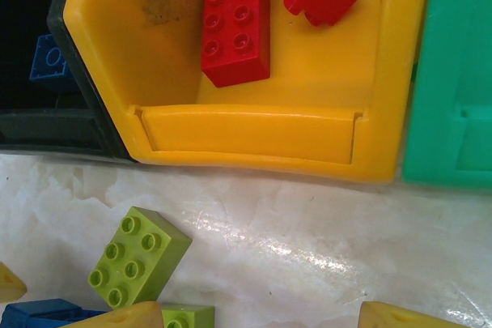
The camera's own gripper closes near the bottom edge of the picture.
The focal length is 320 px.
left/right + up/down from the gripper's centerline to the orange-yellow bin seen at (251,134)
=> 0cm left and 4cm up, then it's aligned.
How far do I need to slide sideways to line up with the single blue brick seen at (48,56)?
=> Something like 14cm left.
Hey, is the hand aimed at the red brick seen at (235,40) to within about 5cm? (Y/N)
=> N.
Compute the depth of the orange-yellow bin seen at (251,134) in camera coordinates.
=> 13cm.
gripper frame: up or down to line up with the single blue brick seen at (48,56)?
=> Shift up.
